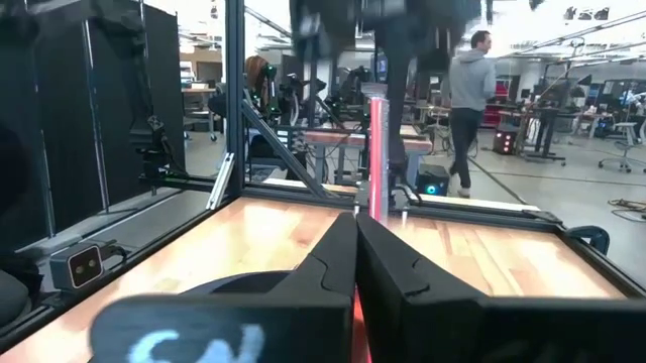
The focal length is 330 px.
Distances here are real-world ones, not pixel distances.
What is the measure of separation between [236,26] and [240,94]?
5.36 inches

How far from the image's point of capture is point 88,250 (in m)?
0.41

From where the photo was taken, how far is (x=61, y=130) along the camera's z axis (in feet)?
5.71

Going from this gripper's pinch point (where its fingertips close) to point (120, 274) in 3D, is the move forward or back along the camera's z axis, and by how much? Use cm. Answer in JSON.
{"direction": "forward", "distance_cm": 33.8}

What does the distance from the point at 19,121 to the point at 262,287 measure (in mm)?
1797

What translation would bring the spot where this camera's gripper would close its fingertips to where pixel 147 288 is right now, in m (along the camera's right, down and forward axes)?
(-0.237, 0.125, 0.312)

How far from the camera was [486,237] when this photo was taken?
63.4cm

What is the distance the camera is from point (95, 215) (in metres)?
2.06

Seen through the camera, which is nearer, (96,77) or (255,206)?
(255,206)

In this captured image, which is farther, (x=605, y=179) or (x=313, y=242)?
(x=605, y=179)

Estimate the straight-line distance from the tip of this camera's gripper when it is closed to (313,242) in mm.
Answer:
477

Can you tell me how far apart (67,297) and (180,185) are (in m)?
0.44

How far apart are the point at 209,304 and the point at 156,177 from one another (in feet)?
2.89

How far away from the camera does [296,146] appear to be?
1.68 metres

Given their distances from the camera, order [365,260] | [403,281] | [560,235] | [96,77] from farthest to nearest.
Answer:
1. [96,77]
2. [560,235]
3. [365,260]
4. [403,281]

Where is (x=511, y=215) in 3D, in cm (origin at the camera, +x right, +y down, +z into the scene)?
(41.5, 8.1, 70.9)

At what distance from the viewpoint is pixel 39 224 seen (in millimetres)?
1700

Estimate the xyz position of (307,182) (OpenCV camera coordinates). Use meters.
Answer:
(-0.032, 0.008, 0.739)

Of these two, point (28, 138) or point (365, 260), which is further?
point (28, 138)

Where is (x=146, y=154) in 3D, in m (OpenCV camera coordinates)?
(-0.423, -0.057, 0.786)

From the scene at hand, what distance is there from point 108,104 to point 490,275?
2.28m

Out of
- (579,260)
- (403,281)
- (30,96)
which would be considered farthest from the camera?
(30,96)

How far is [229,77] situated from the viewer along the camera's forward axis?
70.1 centimetres

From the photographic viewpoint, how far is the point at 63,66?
1672mm

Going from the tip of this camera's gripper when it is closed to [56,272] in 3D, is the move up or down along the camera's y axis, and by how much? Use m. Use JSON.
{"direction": "down", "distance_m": 0.093}

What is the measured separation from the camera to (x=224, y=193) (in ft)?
2.45

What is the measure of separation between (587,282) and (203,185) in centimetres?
76.1
